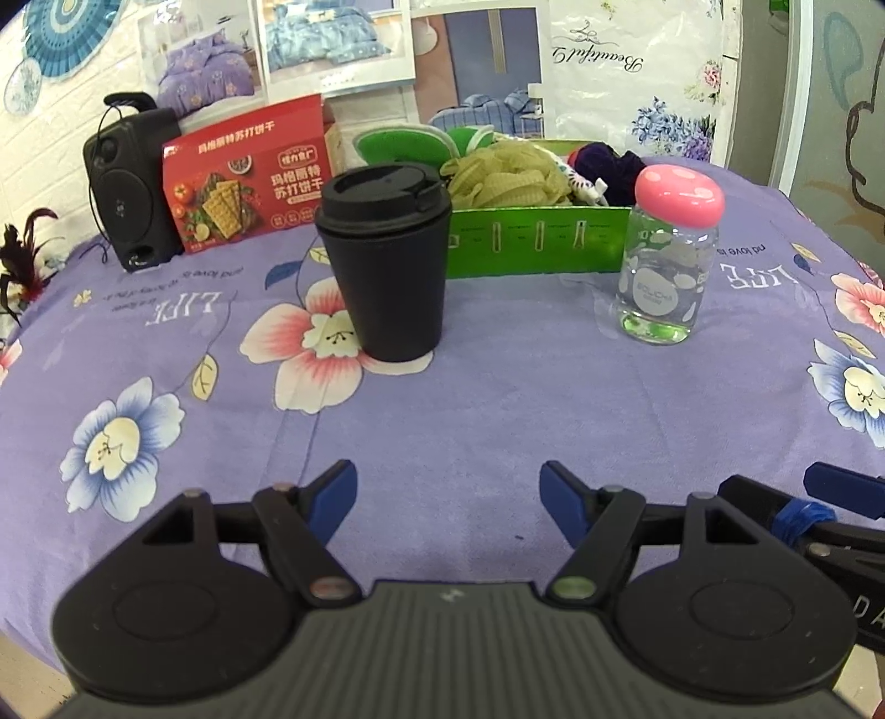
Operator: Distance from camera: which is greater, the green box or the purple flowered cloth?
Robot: green box
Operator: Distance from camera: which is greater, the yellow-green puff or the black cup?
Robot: yellow-green puff
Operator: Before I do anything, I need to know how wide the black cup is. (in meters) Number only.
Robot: 0.074
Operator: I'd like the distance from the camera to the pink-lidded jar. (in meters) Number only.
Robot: 0.249
